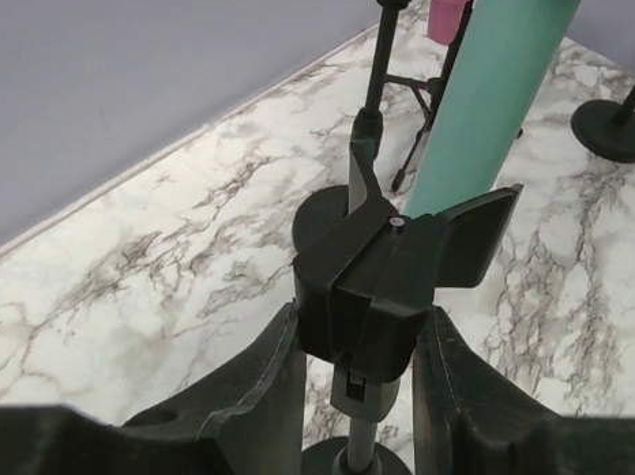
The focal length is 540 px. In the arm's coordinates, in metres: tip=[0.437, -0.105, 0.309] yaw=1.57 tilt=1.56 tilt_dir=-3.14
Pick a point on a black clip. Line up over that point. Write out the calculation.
Black clip: pixel (375, 281)
Going straight down, the gripper lands at: (369, 319)
Offset right in the picture ~ -0.001 m
Offset up in the picture ~ -0.007 m (measured parallel to the ground, though from here the point appears above the landing spot)
Picture right, in the arm's axes = (cos(yaw), sin(yaw)) = (cos(1.57), sin(1.57)) = (0.001, 1.000)
Picture up, in the arm's axes = (-sin(yaw), cos(yaw)) = (-1.000, 0.001)
Move = offset right * picture right + offset up * picture up = -0.001 * (0.001, 1.000) + (-0.007) * (-1.000, 0.001) = (0.007, -0.001) m
Goal = tip + move = (0.437, -0.105) + (0.007, -0.001) = (0.444, -0.106) m
Distance to move = sqrt(0.007**2 + (-0.001)**2) = 0.007 m
Lined up already (within 0.02 m)? 0.007 < 0.02, so yes
